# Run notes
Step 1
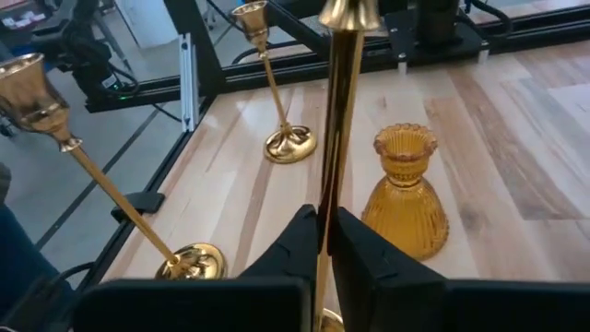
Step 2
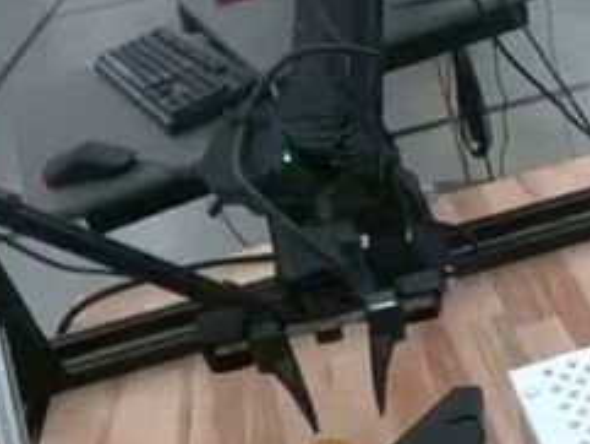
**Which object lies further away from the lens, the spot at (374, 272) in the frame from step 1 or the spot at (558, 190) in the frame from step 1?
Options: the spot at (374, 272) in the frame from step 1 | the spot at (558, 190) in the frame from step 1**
the spot at (558, 190) in the frame from step 1

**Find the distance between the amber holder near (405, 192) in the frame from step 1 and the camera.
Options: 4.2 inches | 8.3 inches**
8.3 inches

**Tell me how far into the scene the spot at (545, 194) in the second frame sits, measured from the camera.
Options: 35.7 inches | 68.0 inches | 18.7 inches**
35.7 inches

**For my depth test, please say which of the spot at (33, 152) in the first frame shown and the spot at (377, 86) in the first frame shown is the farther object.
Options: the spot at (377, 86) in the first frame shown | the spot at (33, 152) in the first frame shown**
the spot at (33, 152) in the first frame shown

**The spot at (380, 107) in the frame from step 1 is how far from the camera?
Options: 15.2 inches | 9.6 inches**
15.2 inches

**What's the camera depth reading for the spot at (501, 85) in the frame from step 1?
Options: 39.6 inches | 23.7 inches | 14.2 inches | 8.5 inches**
14.2 inches

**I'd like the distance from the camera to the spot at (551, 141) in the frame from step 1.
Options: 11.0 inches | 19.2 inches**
11.0 inches

